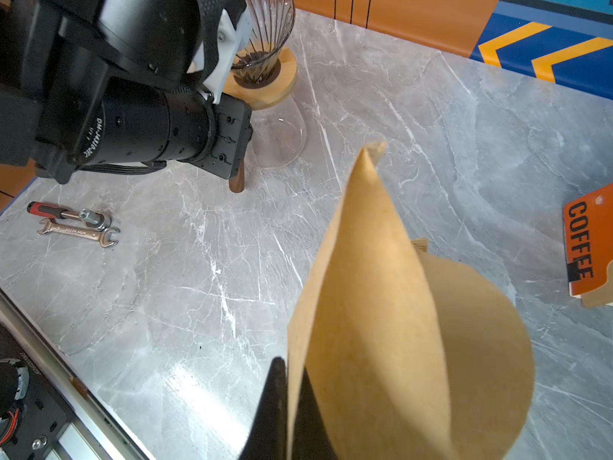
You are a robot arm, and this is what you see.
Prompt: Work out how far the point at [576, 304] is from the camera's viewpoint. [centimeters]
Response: 31.8 centimeters

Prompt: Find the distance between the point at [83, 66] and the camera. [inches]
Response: 4.6 inches

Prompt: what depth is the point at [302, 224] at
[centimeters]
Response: 37.3 centimeters

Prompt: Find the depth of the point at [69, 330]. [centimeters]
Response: 34.5 centimeters

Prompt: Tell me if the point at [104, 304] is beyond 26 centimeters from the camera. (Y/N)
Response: Y

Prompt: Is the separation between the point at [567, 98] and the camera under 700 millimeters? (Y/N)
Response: Y

